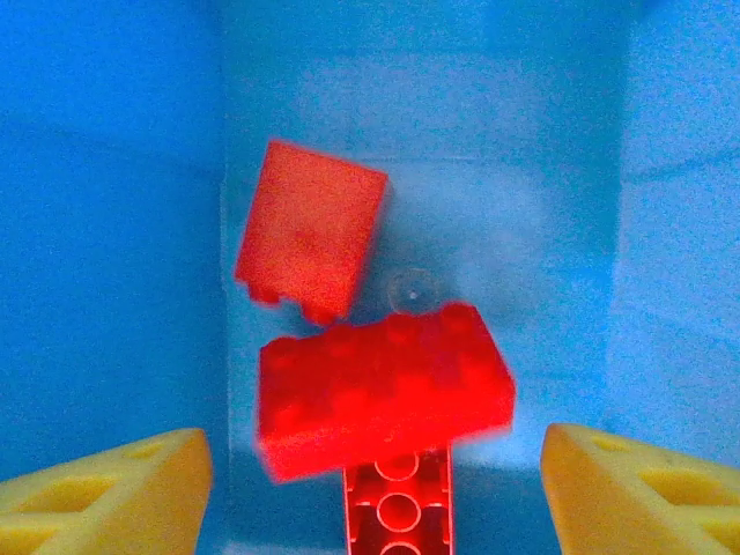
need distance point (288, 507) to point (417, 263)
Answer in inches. 3.8 in
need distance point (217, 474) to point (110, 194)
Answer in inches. 3.9 in
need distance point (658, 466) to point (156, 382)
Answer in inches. 4.4 in
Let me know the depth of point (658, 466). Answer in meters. 0.071 m
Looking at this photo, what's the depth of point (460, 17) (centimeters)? 13.5 cm
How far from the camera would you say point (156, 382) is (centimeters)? 11.6 cm
